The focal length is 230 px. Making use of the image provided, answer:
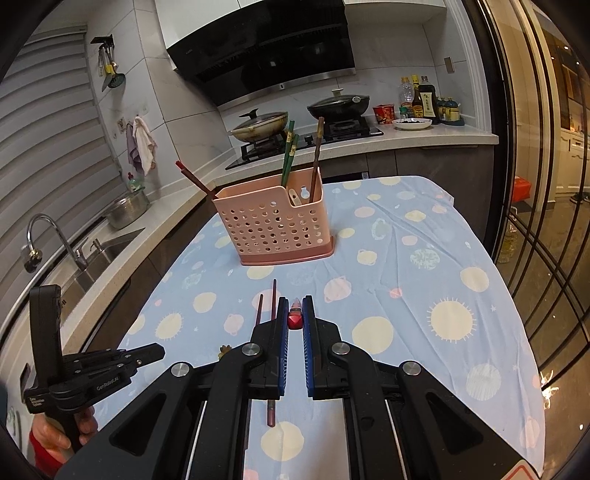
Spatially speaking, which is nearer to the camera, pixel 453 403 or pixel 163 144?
pixel 453 403

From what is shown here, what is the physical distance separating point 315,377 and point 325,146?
94.0 centimetres

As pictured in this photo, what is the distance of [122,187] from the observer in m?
1.024

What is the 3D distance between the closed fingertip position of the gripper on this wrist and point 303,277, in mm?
245

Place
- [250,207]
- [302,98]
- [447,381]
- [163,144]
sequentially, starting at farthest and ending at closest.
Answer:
[302,98]
[163,144]
[250,207]
[447,381]

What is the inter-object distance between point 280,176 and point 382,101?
47.04 inches

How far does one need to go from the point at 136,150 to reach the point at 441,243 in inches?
50.38

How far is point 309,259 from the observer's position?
0.407 metres

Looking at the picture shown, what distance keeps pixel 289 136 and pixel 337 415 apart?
15.43 inches

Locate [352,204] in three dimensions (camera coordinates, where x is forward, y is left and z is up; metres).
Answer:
(0.531, -0.134, 0.104)

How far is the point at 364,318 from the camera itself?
0.280m

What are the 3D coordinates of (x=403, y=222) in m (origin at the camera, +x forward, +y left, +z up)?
(0.420, -0.214, 0.052)

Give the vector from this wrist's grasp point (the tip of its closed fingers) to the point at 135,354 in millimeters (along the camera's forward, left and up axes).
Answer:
(46, 168, -74)

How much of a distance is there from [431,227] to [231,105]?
1.393 metres

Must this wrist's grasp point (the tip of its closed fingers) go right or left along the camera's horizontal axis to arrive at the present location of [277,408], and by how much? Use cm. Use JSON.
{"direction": "left", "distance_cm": 2.2}

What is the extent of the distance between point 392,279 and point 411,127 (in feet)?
2.781

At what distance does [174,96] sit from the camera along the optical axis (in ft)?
2.836

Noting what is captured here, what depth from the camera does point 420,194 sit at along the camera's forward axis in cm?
49.2

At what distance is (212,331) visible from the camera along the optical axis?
32.4 cm

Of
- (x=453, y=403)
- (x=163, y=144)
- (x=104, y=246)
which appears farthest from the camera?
(x=163, y=144)

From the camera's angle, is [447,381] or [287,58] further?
[287,58]

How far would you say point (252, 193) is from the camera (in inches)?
13.56

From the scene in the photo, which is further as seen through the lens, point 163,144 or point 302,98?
point 302,98

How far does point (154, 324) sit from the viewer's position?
0.363m

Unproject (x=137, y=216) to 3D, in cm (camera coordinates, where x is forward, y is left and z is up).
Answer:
(90.2, 76.6, 15.1)

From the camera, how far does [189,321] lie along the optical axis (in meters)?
0.354

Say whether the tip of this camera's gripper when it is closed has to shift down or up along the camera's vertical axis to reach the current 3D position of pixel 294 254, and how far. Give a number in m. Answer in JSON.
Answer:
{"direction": "up", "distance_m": 0.026}
